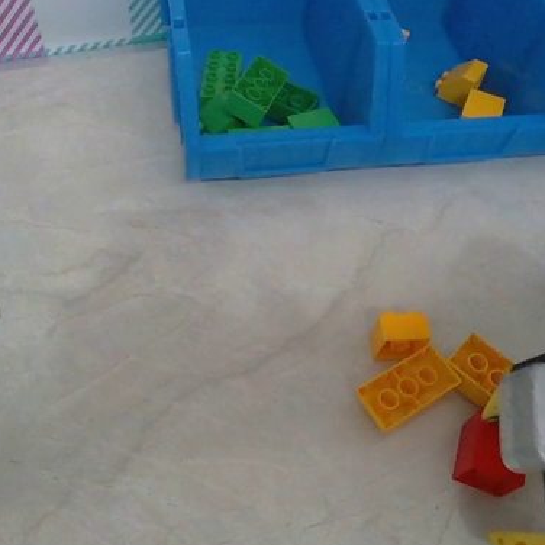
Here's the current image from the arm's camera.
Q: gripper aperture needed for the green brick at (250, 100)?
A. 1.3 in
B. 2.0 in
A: A
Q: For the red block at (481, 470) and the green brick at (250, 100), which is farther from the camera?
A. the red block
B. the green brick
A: B
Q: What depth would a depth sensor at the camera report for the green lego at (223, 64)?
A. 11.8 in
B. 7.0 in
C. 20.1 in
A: C
